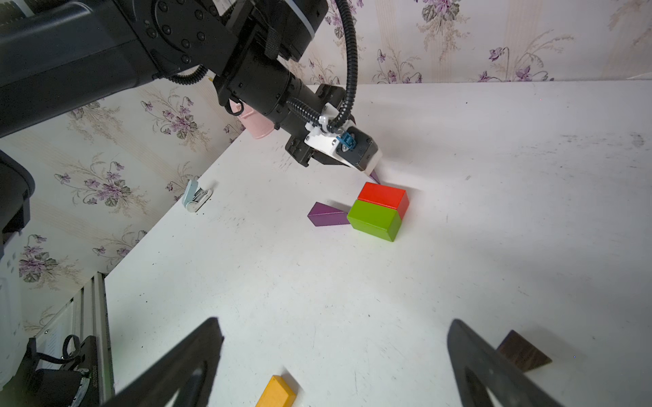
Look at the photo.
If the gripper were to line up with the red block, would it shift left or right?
Right.
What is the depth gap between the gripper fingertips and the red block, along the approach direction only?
Approximately 20.9cm.
